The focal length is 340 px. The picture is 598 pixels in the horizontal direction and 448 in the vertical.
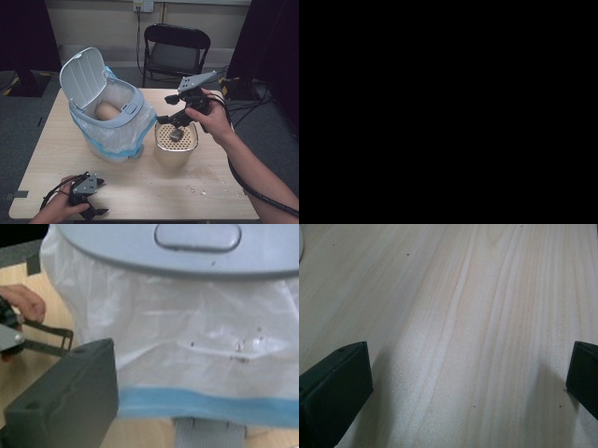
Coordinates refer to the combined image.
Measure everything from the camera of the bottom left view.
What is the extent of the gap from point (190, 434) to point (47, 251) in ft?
0.688

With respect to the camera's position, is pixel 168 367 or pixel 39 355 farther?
pixel 39 355

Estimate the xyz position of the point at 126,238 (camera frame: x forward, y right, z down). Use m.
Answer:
(0.167, -0.010, -0.047)

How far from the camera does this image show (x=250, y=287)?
0.502ft

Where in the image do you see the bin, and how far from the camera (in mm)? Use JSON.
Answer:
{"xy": [212, 235], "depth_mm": 157}

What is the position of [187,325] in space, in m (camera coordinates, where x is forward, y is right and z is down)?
(0.178, 0.020, -0.005)

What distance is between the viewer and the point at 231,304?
16.0 cm

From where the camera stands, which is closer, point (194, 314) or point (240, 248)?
point (240, 248)

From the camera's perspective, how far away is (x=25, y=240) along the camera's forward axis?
1489 mm

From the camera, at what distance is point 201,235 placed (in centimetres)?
15.8

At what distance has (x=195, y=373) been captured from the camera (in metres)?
0.189

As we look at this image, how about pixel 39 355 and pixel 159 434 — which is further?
pixel 39 355

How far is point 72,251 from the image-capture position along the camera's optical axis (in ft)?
0.641

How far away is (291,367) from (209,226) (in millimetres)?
80

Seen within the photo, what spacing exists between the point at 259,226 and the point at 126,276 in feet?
0.226

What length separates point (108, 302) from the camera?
18.6cm

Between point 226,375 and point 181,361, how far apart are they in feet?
0.091

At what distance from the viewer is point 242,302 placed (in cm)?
15.8
